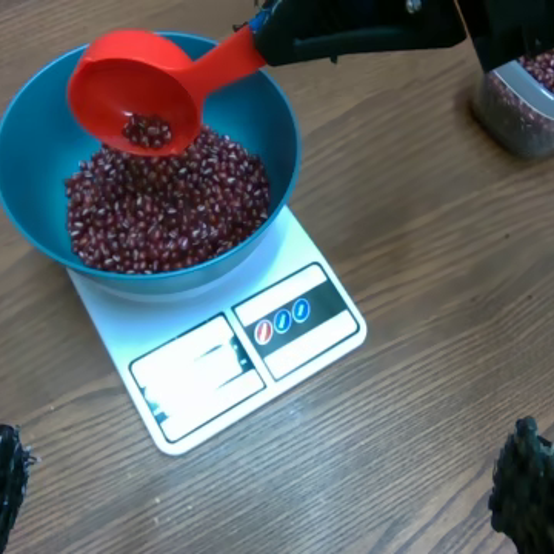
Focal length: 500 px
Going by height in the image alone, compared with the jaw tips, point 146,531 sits lower.
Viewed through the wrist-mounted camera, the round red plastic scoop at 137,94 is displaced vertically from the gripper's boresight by 4.6 centimetres up.
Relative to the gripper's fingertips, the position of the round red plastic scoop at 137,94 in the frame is higher.
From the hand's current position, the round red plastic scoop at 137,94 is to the left.
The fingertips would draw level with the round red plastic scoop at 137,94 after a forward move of 18.4 centimetres.
